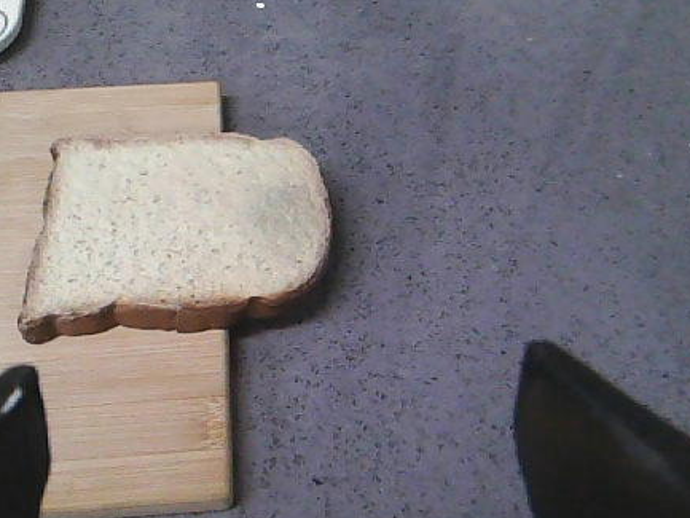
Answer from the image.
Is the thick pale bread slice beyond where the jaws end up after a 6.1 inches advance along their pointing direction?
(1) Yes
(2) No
(1)
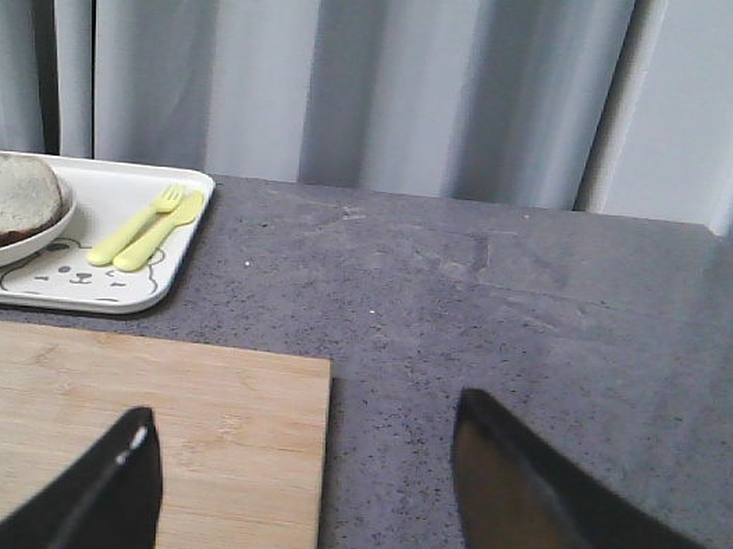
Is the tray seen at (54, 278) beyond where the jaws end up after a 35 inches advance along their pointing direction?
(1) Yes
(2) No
(2)
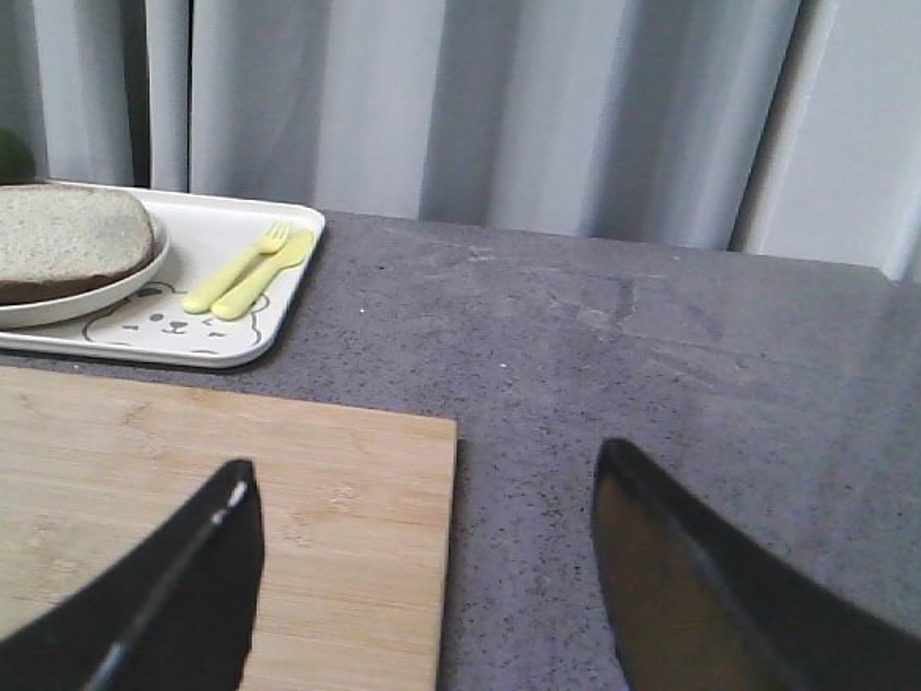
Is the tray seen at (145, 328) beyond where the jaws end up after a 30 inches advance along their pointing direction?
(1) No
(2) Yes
(1)
